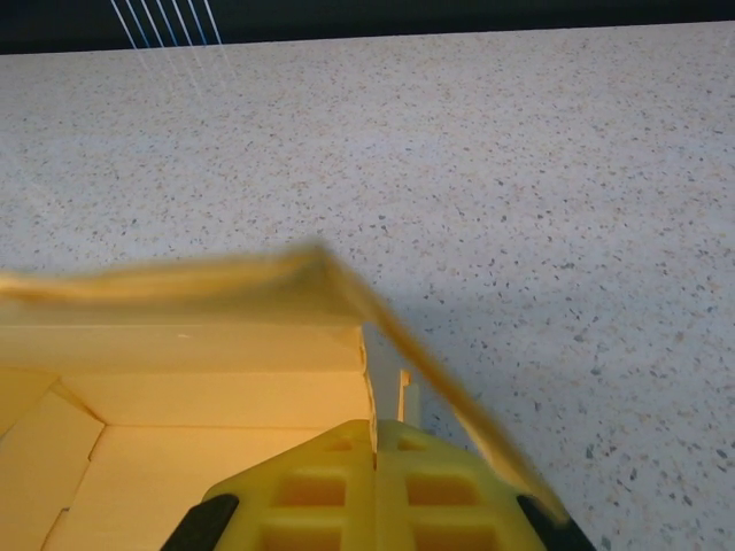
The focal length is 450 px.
**what depth is pixel x=91, y=170 at
Measure in m.**
0.353

**Camera-to-pixel x=438, y=162 range? Measure in m.**
0.303

**From the camera, how far is pixel x=52, y=509? Measure in m.**
0.180

**How much farther away does pixel x=527, y=382 sit than pixel x=602, y=515? Measure in m.**
0.036

**Judging from the image, how far is pixel x=438, y=162 from pixel x=52, y=509? Measure in m.**
0.274

**Say the depth of pixel x=159, y=211. Measure in m.**
0.308

**Straight-line distance, pixel x=159, y=211 to pixel x=602, y=515? Measure in m.**
0.302

